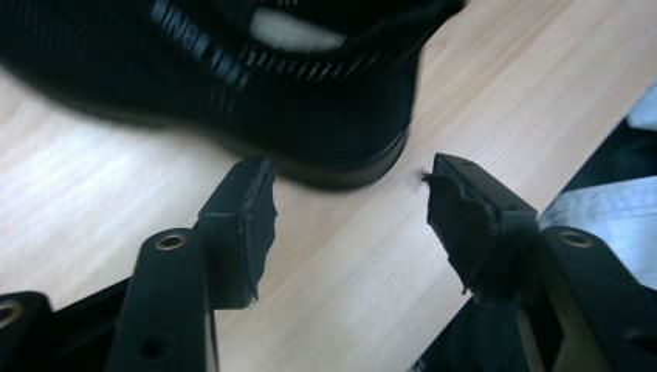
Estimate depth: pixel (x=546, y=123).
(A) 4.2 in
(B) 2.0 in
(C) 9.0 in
C
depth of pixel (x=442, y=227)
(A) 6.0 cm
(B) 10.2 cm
B
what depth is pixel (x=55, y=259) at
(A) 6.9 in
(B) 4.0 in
A
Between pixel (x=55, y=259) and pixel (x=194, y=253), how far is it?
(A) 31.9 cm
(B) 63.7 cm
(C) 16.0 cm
C
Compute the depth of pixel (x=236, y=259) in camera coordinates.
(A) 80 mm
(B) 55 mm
A
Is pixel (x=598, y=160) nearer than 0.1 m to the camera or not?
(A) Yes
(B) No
B
